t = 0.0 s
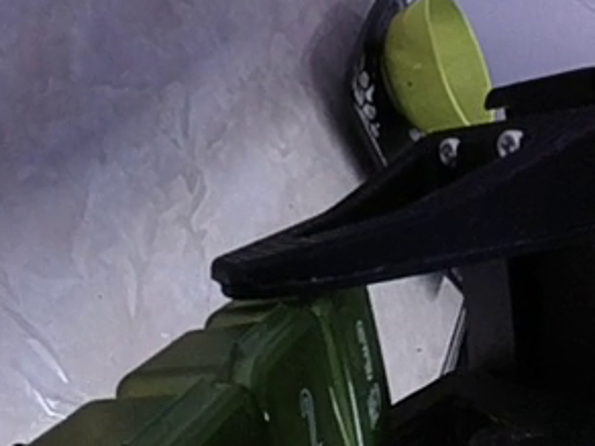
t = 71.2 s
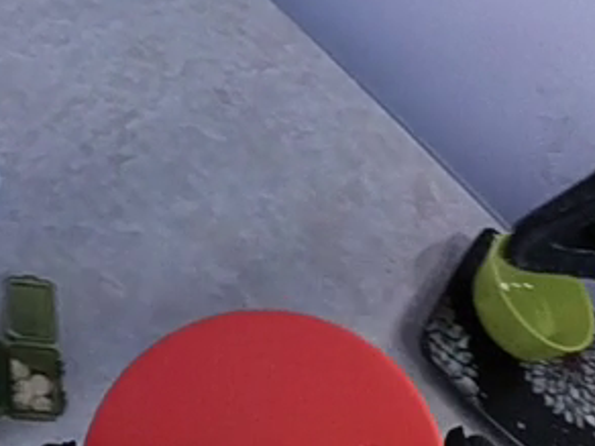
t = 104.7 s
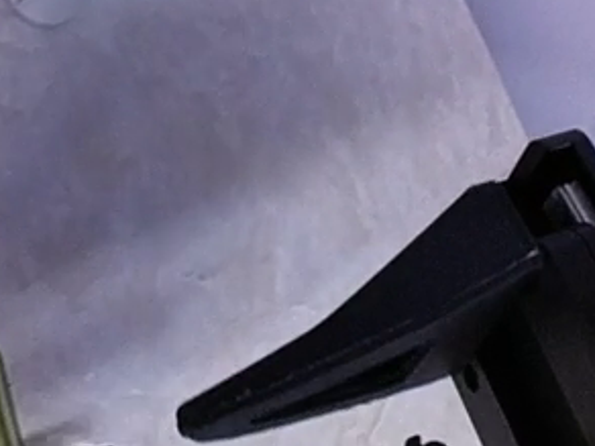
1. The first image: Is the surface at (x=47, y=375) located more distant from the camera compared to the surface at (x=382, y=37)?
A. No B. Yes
A.
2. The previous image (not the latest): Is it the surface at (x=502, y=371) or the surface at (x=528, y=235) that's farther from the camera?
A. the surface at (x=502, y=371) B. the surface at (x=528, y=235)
A.
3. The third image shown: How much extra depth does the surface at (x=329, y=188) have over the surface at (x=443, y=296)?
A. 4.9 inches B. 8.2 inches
B.
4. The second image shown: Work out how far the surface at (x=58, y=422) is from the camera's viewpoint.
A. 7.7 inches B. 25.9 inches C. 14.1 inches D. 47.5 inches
C.
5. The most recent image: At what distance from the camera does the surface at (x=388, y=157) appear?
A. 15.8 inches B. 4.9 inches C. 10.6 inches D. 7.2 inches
A.
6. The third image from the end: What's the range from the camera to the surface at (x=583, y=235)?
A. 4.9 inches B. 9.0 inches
A.
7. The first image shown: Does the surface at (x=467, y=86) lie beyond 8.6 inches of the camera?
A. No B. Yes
B.
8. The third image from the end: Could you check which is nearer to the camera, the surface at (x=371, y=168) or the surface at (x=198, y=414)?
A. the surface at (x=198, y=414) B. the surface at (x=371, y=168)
A.
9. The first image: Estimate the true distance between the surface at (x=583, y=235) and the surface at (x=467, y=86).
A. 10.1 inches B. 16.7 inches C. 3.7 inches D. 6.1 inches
B.
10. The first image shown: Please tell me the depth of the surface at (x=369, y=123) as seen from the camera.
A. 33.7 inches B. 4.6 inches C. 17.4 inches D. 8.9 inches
C.
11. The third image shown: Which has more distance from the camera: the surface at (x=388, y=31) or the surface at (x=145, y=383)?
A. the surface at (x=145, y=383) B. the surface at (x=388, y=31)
B.
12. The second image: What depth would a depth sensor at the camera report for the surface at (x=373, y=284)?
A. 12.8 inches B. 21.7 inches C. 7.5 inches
B.
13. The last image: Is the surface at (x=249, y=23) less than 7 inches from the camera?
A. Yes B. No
B.
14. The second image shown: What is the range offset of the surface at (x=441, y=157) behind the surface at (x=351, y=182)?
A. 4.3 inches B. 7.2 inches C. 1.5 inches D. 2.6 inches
B.
